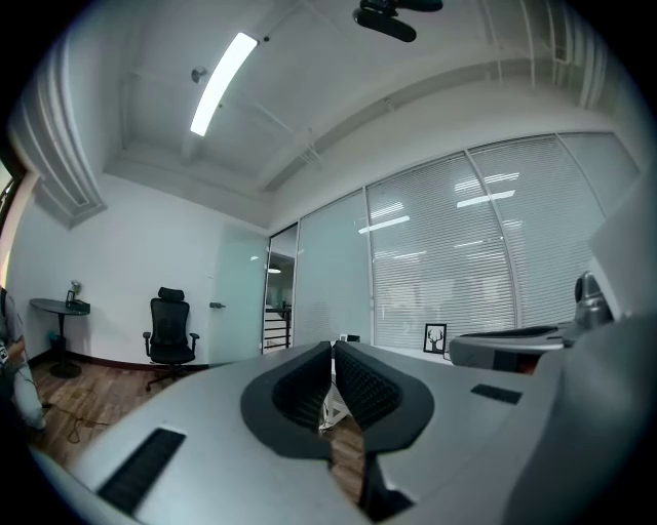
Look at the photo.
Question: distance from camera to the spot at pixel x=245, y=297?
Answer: 2.48 m

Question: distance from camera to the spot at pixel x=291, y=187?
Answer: 2.83 m

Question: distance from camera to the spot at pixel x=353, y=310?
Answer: 1.51 m

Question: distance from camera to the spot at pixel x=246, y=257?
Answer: 2.60 m

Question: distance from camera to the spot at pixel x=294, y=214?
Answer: 2.53 m

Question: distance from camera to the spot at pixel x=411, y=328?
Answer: 1.14 m

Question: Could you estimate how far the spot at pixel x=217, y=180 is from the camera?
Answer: 2.38 m

